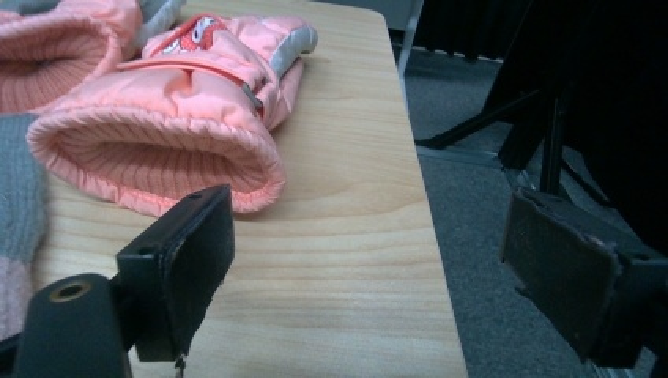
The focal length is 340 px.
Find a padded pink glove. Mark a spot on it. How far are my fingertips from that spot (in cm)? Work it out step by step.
Where the fingertips would meet: at (360, 208), depth ~ 11.2 cm
Padded pink glove: at (156, 134), depth ~ 12.7 cm
Ahead = object depth - fingertip depth = 12.7 - 11.2 = 1.5 cm
Right of the fingertips ~ -7.5 cm
Down from the fingertips ~ -2.7 cm
Straight-line distance = sqrt(ahead**2 + right**2 + down**2) = sqrt(1.5**2 + (-7.5)**2 + (-2.7)**2) = 8.1 cm
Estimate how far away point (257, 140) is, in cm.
12.6
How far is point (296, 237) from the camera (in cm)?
15.6
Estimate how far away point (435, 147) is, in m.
1.260
